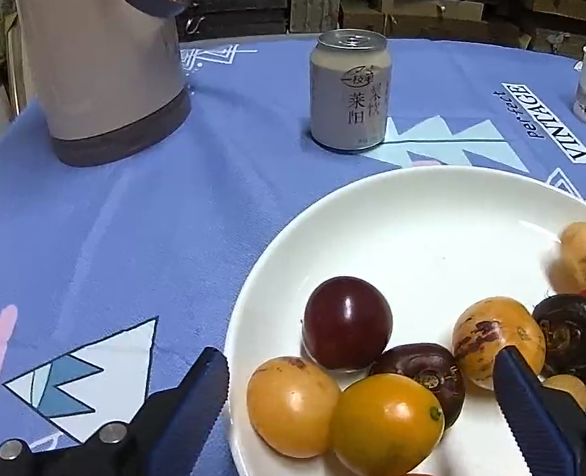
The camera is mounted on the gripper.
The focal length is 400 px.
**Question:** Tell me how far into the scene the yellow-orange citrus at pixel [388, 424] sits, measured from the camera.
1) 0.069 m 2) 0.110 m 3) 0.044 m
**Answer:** 2)

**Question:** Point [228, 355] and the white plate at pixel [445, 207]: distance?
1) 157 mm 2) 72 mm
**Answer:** 1)

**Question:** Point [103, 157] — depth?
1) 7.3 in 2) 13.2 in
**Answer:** 2)

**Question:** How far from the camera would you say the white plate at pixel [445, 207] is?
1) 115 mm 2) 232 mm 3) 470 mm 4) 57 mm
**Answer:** 2)

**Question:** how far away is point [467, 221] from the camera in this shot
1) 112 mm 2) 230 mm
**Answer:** 2)

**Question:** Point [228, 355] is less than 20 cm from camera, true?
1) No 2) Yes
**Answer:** 2)

